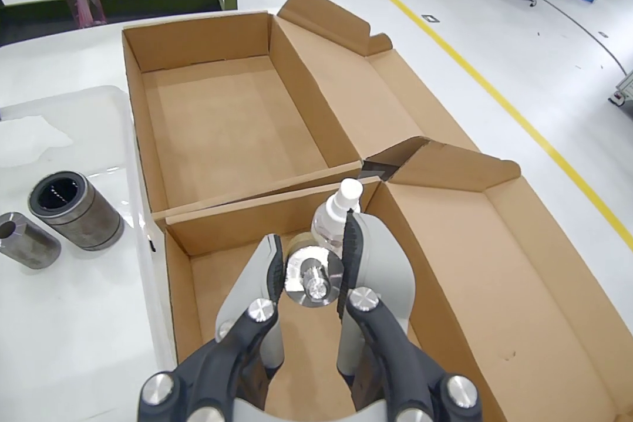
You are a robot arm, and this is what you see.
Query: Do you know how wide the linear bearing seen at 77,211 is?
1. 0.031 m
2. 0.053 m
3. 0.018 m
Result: 2
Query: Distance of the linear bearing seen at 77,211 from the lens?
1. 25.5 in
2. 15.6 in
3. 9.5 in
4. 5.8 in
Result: 3
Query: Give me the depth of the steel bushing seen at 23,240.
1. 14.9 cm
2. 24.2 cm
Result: 2
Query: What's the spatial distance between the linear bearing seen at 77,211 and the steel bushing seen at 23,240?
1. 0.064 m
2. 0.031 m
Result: 1
